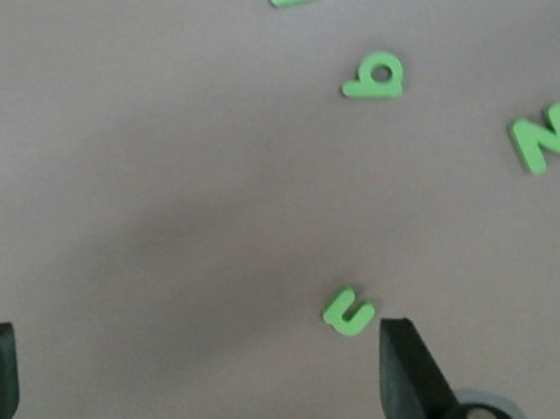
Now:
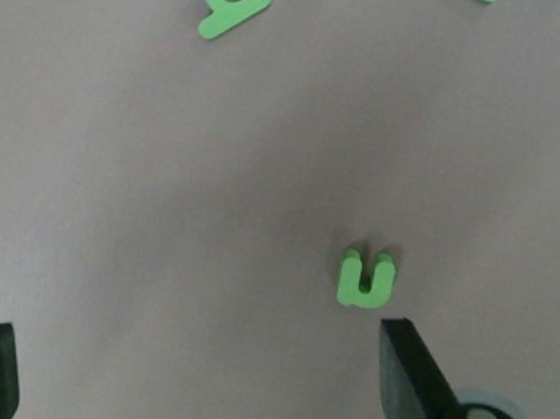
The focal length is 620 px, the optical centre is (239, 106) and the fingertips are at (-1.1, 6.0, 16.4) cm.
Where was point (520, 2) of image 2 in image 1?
[551, 182]
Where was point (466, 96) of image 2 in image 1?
[485, 223]
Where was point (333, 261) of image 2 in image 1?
[334, 288]
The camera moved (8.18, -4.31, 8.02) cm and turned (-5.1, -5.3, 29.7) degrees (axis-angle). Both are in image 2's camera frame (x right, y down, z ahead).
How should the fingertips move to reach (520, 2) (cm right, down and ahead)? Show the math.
Same point in image 1: (551, 182)
Lens distortion: small
Without the rotation = (551, 182) rotated by (5.1, 5.3, -29.7) degrees = (608, -57)
Shift in x = 608 − 520 = 88 px
Pixels from centre = 608 − 239 = 369 px
Depth = (focal length × move right − pixels from centre × move ahead) ÷ shift = (620 × 8.18 − 369 × 8.02) ÷ 88 = (5071.6 − 2959.38) ÷ 88 = 2112.22 ÷ 88 = 24.0 cm
Right of the camera = (x − centre x) × depth ÷ focal length = (520 − 239) × 24.0 ÷ 620 = 10.9 cm
Down from the camera = (y − centre y) × depth ÷ focal length = (2 − 106) × 24.0 ÷ 620 = -4.0 cm
Offset = (right, down, depth) − fingertips = (10.9, -4.0, 24.0) − (-1.1, 6.0, 16.4) = (12.0, -10.0, 7.6) cm
Between the fingers? no
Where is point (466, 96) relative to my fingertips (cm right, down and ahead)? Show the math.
Same point in image 1: (485, 223)
Lens distortion: small
Without the rotation = (485, 223) rotated by (5.1, 5.3, -29.7) degrees = (564, 16)
Shift in x = 564 − 466 = 98 px
Pixels from centre = 564 − 239 = 325 px
Depth = (focal length × move right − pixels from centre × move ahead) ÷ shift = (620 × 8.18 − 325 × 8.02) ÷ 98 = (5071.6 − 2606.5) ÷ 98 = 2465.1 ÷ 98 = 25.2 cm
Right of the camera = (x − centre x) × depth ÷ focal length = (466 − 239) × 25.2 ÷ 620 = 9.2 cm
Down from the camera = (y − centre y) × depth ÷ focal length = (96 − 106) × 25.2 ÷ 620 = -0.4 cm
Offset = (right, down, depth) − fingertips = (9.2, -0.4, 25.2) − (-1.1, 6.0, 16.4) = (10.3, -6.4, 8.8) cm
Between the fingers? no
